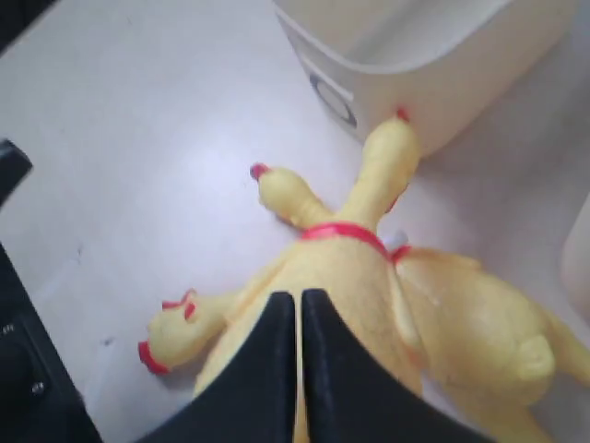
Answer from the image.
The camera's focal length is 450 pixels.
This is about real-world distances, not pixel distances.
[request] Based on this photo, what's the distance between the point at 451,120 and the point at 203,194? Round it.
[reply] Roughly 10 inches in a straight line.
[request] how far is the point at 247,206 from the point at 301,199 in real life
Round it.
[reply] It's about 3 inches.
[request] What's the distance to the point at 50,52 from the camera position? Round it.
[reply] 25 inches or so.
[request] what depth is the point at 247,206 at
Round it.
[reply] Somewhere near 18 inches.
[request] Depth of the point at 203,194 minus depth of the point at 301,199? Round it.
[reply] The point at 203,194 sits 3 inches further back.
[request] What distance is the point at 536,379 from the camera at? Round it.
[reply] About 10 inches.
[request] Depth to the point at 451,120, please. Round it.
[reply] Maybe 14 inches.
